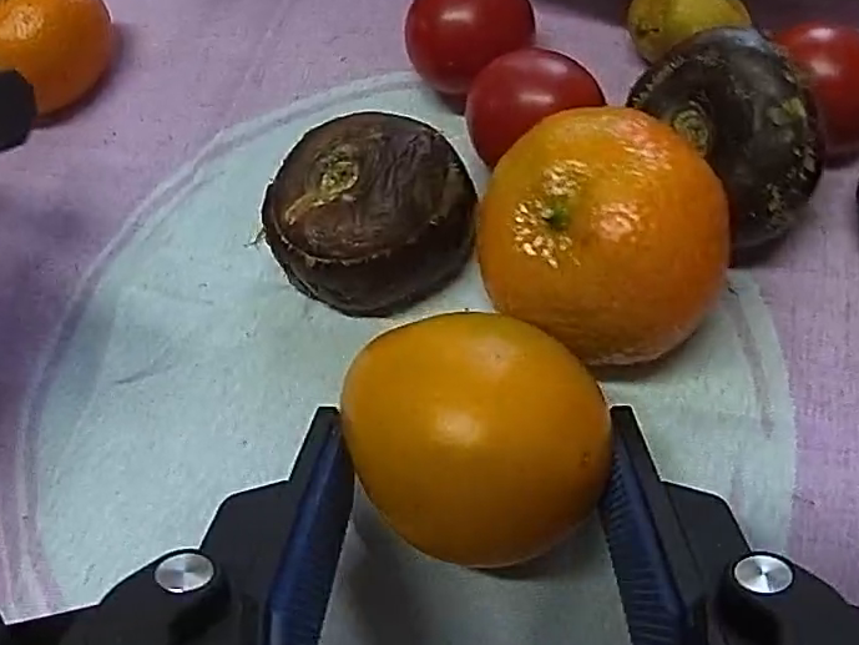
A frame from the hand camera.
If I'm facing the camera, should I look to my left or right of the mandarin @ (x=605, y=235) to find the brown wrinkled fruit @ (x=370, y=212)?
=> right
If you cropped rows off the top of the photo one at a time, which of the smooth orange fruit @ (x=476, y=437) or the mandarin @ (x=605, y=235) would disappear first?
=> the mandarin
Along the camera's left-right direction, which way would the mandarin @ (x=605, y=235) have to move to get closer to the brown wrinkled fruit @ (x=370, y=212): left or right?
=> left
